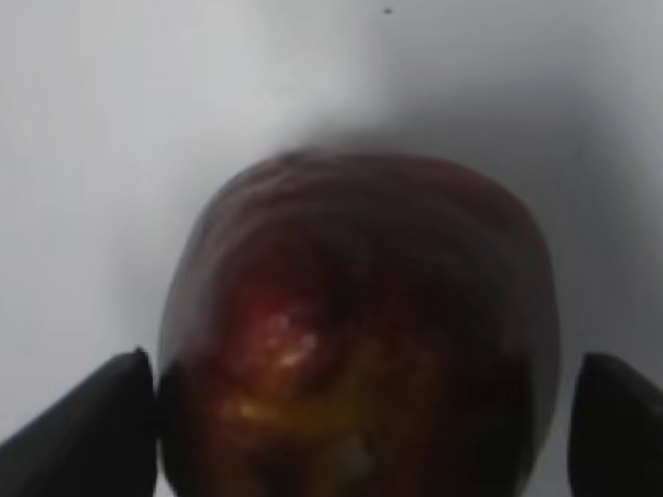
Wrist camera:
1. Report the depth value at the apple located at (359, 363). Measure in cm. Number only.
9.3
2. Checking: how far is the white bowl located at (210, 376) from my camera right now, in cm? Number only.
not in frame
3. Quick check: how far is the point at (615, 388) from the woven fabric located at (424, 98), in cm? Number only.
no woven fabric visible
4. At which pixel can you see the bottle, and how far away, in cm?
not visible
